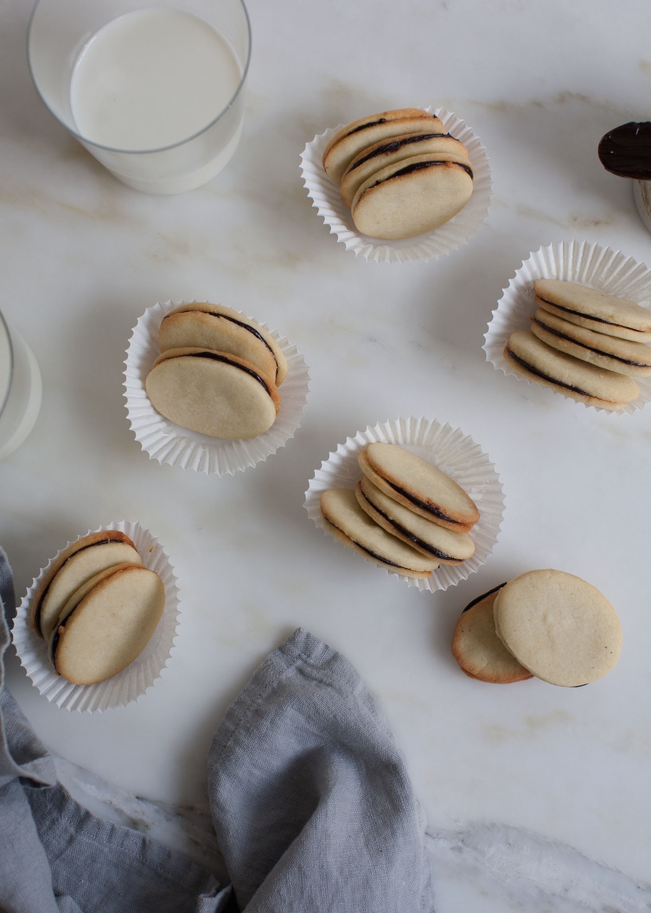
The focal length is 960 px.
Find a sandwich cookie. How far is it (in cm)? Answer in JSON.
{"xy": [212, 392], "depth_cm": 37.4}
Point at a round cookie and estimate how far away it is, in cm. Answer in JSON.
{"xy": [568, 372], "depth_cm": 37.9}
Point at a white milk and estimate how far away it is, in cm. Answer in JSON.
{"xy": [158, 96], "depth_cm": 37.2}
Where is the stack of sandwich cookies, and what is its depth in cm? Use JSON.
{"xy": [538, 632], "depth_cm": 39.1}
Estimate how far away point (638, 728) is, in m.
0.414
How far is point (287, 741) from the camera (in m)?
0.408
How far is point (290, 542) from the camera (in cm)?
41.6
